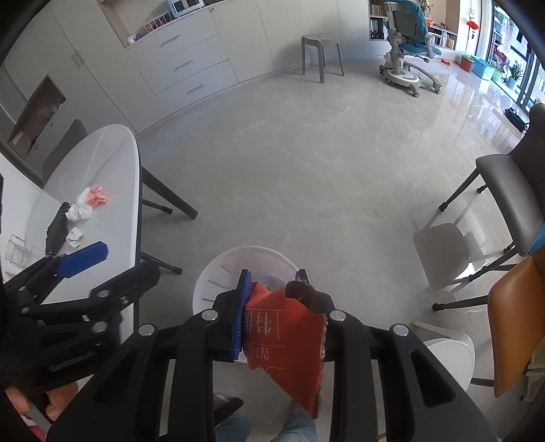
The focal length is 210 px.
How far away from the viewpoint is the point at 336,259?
3.029ft

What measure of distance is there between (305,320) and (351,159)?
123.7 centimetres

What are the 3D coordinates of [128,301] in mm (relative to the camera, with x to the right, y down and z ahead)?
(-78, 42, 90)

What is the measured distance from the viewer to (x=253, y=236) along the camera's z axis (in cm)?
105.6

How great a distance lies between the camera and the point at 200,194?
1250 millimetres

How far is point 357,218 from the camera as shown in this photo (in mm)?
986

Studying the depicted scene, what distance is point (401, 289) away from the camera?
31.33 inches

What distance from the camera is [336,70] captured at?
1.62 meters

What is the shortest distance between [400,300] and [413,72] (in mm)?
2305

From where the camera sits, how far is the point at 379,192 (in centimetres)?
101.4

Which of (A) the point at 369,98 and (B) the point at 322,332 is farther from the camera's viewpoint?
(A) the point at 369,98

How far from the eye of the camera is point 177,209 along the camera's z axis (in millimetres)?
1242

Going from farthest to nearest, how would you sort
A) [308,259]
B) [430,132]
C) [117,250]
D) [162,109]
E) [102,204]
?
[162,109]
[430,132]
[308,259]
[102,204]
[117,250]

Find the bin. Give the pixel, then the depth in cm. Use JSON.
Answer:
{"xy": [211, 275], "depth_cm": 47.0}

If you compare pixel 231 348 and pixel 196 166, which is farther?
pixel 196 166

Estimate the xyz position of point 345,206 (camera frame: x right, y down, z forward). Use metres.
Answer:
(0.378, -0.092, 1.026)

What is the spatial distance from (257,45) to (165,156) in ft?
4.37

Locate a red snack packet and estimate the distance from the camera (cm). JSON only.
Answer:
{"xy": [286, 337], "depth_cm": 7.2}

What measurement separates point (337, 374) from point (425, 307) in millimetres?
1025
